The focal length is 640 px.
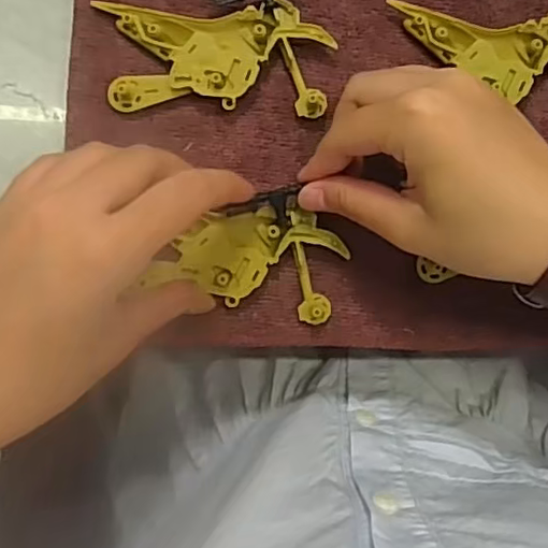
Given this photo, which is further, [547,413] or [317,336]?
[547,413]

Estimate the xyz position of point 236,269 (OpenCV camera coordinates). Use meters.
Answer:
(-0.016, -0.003, 0.295)

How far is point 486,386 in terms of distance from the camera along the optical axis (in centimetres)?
37.7

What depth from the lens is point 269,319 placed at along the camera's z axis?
12.00 inches

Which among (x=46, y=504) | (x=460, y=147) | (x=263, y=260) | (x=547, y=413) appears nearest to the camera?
(x=460, y=147)

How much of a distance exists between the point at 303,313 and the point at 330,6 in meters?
0.145

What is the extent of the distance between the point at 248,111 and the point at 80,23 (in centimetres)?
8.6

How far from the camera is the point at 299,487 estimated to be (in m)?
0.287

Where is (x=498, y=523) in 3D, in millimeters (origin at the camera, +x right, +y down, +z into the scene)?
(87, 95, 252)

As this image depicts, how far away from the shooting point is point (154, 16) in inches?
11.23

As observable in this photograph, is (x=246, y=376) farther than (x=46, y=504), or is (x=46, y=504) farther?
(x=46, y=504)

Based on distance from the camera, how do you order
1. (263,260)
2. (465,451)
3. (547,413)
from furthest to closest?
(547,413) > (465,451) > (263,260)

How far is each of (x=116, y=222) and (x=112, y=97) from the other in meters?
0.094

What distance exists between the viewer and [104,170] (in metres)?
0.246

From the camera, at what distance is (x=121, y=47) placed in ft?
0.965

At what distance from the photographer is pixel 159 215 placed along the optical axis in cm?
22.8

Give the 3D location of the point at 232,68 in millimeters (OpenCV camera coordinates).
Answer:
(-19, -94, 286)

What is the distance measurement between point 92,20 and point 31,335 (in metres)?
0.151

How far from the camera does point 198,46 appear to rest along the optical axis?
11.26 inches

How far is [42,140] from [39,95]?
0.85 inches

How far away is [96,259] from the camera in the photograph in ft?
0.724

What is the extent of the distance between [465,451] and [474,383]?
6.2cm

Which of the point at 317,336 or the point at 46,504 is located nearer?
the point at 317,336
